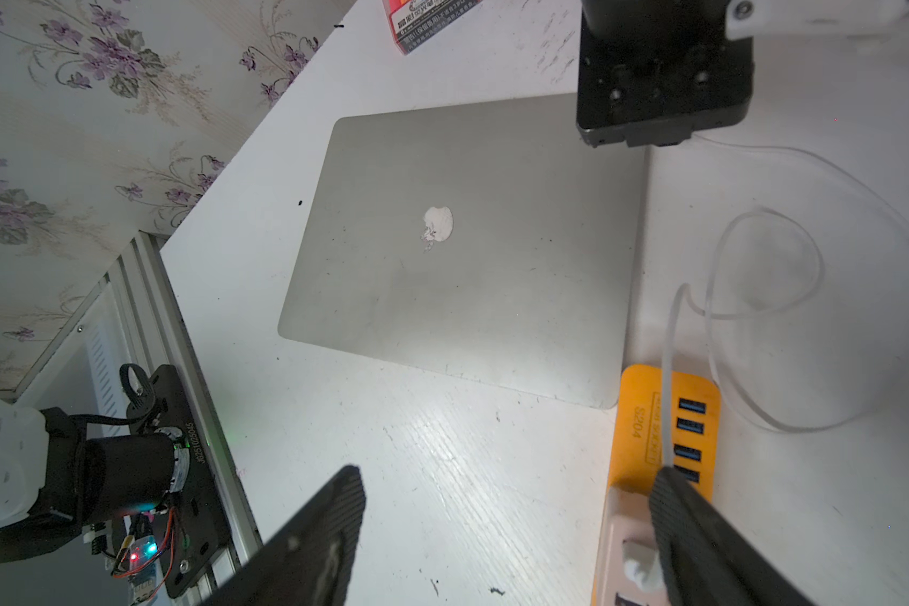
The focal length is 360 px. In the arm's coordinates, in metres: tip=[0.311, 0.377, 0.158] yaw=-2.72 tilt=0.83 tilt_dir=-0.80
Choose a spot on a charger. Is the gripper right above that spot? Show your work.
Charger: at (643, 570)
Where the gripper would land: (581, 437)
Gap right in the picture: about 0.032 m
Gap up in the picture: about -0.036 m
Picture right, in the arm's axes = (cos(yaw), sin(yaw)) = (cos(-2.72), sin(-2.72)) = (-0.912, -0.409)
Picture up, in the arm's axes = (-sin(yaw), cos(yaw)) = (0.409, -0.912)
Move = gap right * picture right + gap up * picture up = 0.032 * (-0.912, -0.409) + (-0.036) * (0.409, -0.912) = (-0.044, 0.020) m
Target = tip + move = (0.311, 0.377) + (-0.044, 0.020) = (0.267, 0.397) m
Length of the move = sqrt((-0.044)^2 + 0.020^2) = 0.048 m
Lined up (within 0.02 m)? 0.048 >= 0.02, so no
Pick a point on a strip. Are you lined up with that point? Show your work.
Strip: at (639, 425)
Where the gripper would land: (581, 437)
Gap right in the picture: about 0.036 m
Gap up in the picture: about 0.009 m
Picture right, in the arm's axes = (cos(yaw), sin(yaw)) = (cos(-2.72), sin(-2.72)) = (-0.912, -0.409)
Picture up, in the arm's axes = (-sin(yaw), cos(yaw)) = (0.409, -0.912)
Move = gap right * picture right + gap up * picture up = 0.036 * (-0.912, -0.409) + 0.009 * (0.409, -0.912) = (-0.029, -0.023) m
Target = tip + move = (0.311, 0.377) + (-0.029, -0.023) = (0.282, 0.354) m
Length of the move = sqrt((-0.029)^2 + (-0.023)^2) = 0.037 m
Lined up (within 0.02 m)? 0.037 >= 0.02, so no
